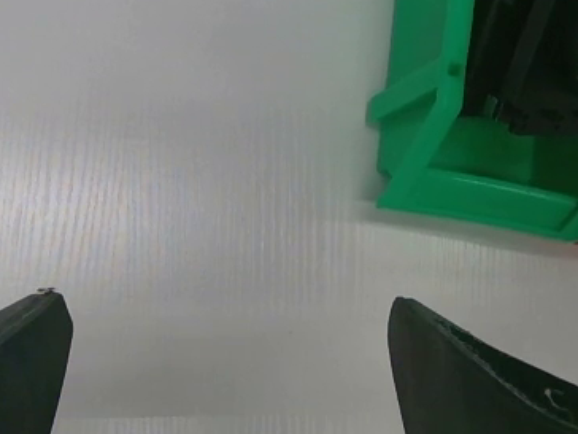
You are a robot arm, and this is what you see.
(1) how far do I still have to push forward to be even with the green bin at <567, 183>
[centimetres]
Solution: 15.3 centimetres
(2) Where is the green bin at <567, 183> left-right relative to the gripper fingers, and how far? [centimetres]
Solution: Right by 17.7 centimetres
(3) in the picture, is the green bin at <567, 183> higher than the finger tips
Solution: Yes
